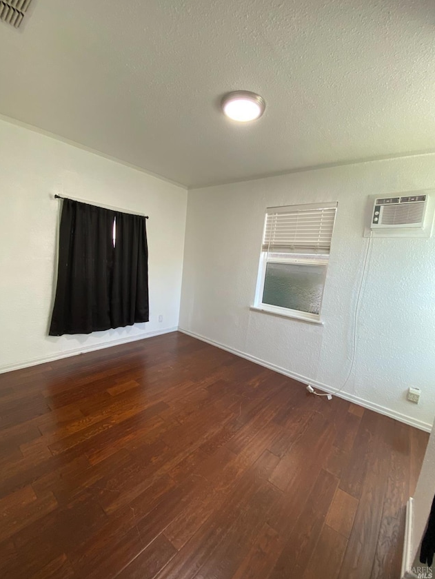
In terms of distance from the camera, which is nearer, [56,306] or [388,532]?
[388,532]

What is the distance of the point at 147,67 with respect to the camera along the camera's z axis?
138cm

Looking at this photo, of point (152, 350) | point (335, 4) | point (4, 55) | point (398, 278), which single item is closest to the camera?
point (335, 4)

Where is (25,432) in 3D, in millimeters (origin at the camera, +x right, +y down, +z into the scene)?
(-1376, 1026, 1623)

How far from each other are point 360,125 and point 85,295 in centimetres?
317

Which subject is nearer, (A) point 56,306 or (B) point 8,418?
(B) point 8,418

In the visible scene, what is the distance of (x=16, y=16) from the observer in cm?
114

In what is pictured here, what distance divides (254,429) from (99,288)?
7.77 feet

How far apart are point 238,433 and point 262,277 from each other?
1.89 m

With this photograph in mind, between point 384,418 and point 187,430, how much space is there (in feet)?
6.13

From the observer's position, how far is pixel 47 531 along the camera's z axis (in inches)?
42.0

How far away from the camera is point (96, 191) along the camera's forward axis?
2773 mm

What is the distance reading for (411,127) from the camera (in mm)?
1685

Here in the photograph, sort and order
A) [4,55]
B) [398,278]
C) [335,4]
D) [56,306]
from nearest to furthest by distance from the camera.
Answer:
[335,4], [4,55], [398,278], [56,306]

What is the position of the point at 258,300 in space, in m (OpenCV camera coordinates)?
(0.56, 0.15, 3.11)

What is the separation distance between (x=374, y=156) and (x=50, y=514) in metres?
3.50

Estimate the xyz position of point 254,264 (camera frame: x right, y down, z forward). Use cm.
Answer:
(51, -35, 308)

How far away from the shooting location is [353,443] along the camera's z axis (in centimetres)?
179

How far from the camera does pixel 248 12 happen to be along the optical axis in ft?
3.36

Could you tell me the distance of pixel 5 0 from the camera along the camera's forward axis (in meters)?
1.06

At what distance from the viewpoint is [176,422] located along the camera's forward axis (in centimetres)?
185

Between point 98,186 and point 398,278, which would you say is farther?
point 98,186

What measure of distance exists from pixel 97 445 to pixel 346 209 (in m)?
3.00
